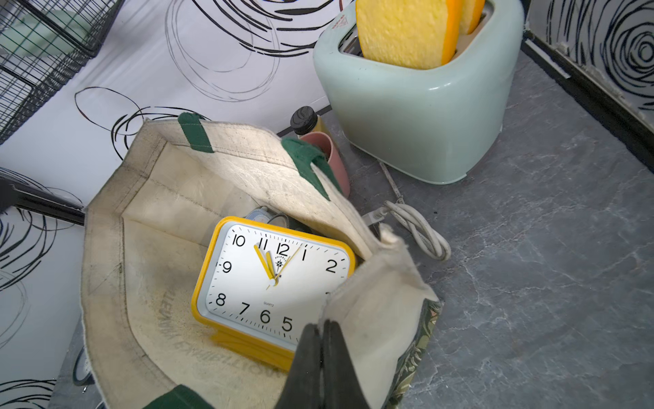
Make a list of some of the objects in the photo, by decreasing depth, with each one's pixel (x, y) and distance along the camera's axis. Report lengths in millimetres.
bottle with black cap: [305, 120], 346 mm
beige canvas tote bag: [149, 229], 289 mm
light green toaster: [434, 125], 227 mm
yellow alarm clock: [260, 284], 220 mm
yellow bread slice: [418, 34], 203 mm

